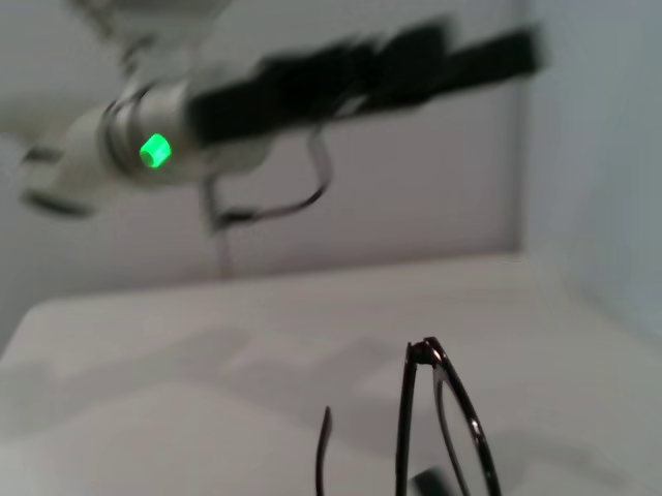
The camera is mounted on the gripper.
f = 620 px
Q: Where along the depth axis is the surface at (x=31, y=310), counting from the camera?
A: 65.4 centimetres.
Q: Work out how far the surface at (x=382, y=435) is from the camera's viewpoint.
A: 45.6 centimetres.
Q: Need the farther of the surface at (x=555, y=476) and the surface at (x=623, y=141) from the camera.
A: The surface at (x=623, y=141).
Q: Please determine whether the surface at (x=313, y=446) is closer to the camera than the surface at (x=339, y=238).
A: Yes.
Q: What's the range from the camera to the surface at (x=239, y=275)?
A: 73.1 centimetres.
